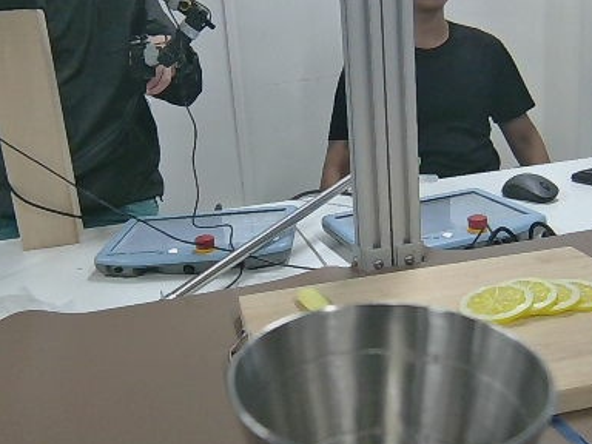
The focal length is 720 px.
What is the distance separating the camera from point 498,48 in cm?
189.9

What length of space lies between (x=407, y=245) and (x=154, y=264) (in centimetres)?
46.8

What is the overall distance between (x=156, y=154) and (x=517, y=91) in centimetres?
97.5

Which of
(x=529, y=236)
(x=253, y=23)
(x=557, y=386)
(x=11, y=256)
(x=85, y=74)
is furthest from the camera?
(x=253, y=23)

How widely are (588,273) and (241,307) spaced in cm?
30.7

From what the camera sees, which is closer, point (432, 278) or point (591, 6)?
point (432, 278)

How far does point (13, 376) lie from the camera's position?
569mm

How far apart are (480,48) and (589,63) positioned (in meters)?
0.93

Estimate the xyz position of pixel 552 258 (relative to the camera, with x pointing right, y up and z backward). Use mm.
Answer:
(243, -34, -670)

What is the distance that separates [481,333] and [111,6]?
1.48 m

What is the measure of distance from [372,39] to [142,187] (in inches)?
41.70

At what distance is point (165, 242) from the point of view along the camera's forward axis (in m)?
1.12

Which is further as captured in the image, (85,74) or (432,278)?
(85,74)

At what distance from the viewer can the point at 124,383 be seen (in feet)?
1.79

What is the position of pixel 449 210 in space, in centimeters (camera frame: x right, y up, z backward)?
(25.1, 1.9, -116.7)

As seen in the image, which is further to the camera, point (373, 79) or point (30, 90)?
point (30, 90)

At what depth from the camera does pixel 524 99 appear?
76.17 inches

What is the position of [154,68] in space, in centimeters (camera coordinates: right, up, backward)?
(-26.2, 28.6, -134.6)

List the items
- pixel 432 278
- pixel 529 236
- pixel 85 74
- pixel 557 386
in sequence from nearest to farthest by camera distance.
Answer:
pixel 557 386 < pixel 432 278 < pixel 529 236 < pixel 85 74

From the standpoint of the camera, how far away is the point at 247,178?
2.66 meters

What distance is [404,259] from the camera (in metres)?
0.71

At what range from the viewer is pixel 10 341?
0.63 m

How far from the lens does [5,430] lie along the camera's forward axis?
49.6 centimetres
